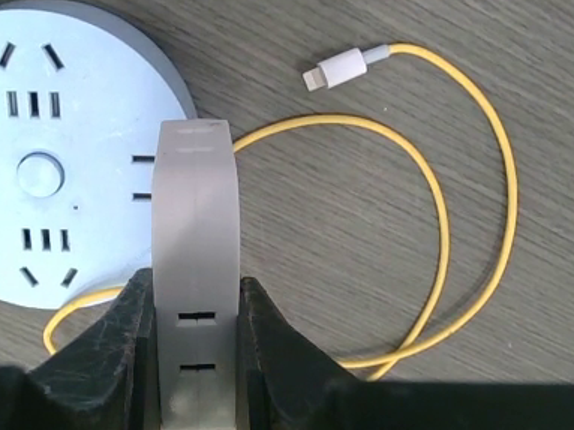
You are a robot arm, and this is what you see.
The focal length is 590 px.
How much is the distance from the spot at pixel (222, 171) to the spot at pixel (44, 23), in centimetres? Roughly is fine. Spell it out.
eight centimetres
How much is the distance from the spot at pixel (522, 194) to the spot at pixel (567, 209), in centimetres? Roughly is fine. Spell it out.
two centimetres
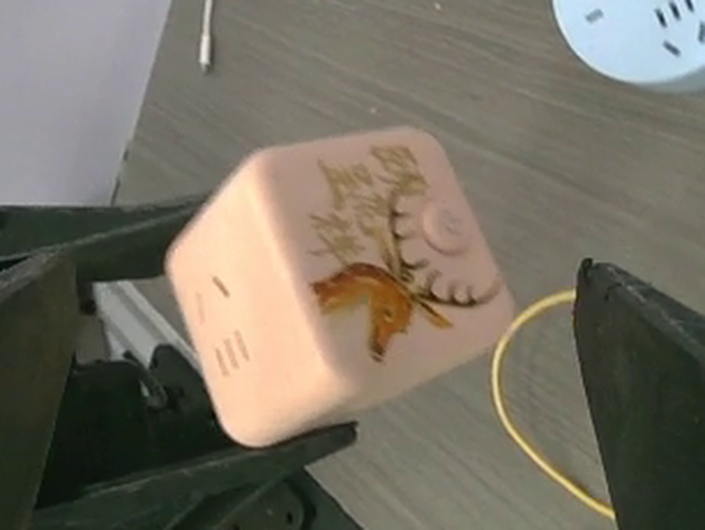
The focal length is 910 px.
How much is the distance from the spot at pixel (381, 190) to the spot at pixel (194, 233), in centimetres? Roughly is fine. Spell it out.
five centimetres
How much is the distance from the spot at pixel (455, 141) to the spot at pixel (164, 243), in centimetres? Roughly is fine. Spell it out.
twenty-seven centimetres
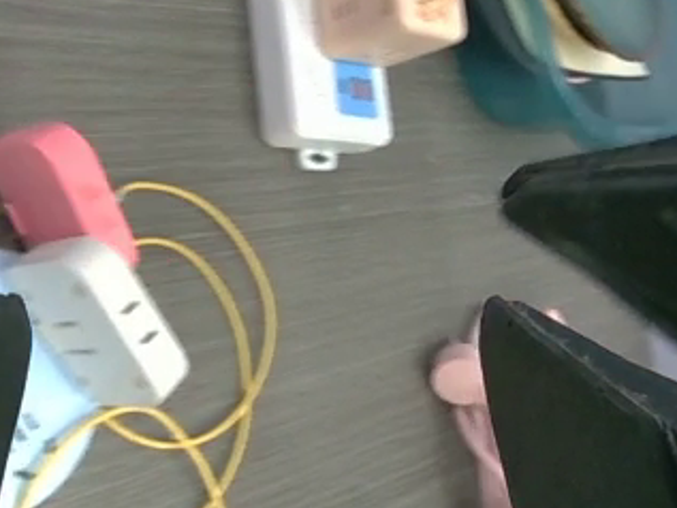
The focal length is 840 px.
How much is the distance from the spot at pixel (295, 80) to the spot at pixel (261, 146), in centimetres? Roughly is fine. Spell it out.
four centimetres
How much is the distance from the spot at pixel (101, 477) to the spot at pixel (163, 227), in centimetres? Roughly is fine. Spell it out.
twelve centimetres
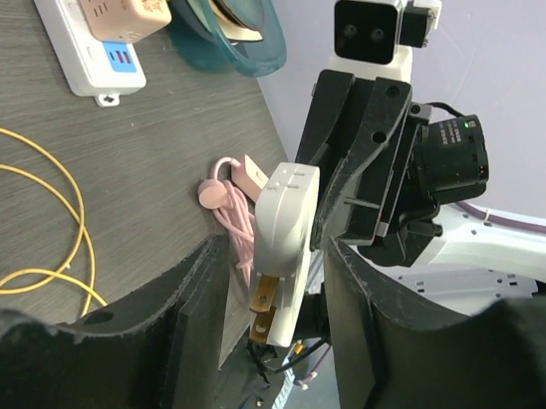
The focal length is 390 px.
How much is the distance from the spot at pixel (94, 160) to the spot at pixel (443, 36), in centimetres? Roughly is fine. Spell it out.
fifty-nine centimetres
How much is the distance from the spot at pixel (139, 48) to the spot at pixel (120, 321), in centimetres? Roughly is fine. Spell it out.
forty-eight centimetres
